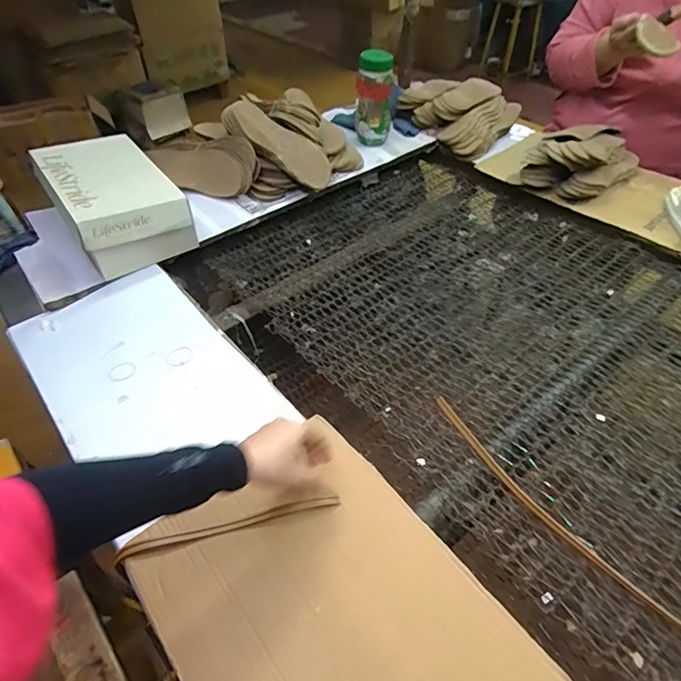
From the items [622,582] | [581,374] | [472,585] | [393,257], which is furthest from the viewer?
[393,257]

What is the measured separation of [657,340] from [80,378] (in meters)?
0.926

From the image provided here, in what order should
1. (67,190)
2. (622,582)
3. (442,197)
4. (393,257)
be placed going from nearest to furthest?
1. (622,582)
2. (67,190)
3. (393,257)
4. (442,197)

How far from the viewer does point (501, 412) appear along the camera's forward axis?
68.2 centimetres

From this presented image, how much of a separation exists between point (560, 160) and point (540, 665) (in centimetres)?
89.2

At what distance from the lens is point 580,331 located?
79.0 centimetres

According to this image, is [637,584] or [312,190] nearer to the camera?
[637,584]

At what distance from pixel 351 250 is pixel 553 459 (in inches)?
22.64

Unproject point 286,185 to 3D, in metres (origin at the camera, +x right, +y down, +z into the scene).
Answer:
(-0.119, -0.341, 1.020)

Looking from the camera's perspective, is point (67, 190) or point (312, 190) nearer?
point (67, 190)

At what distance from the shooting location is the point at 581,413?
0.677m

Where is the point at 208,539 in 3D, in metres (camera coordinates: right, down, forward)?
(-0.151, 0.229, 0.531)

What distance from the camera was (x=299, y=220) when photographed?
1.052 metres

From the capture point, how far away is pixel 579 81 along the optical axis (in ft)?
3.704

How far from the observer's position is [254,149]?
98.8 centimetres

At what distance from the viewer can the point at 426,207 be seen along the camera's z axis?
1106 millimetres

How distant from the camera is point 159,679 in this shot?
1.002 m

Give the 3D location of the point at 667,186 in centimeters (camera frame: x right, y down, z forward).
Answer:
(75.0, -35.5, 106.5)

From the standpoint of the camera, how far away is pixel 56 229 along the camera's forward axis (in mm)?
898

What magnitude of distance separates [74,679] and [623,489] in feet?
2.643

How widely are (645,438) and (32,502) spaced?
723mm

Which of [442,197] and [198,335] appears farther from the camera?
[442,197]

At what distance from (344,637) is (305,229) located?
788 millimetres
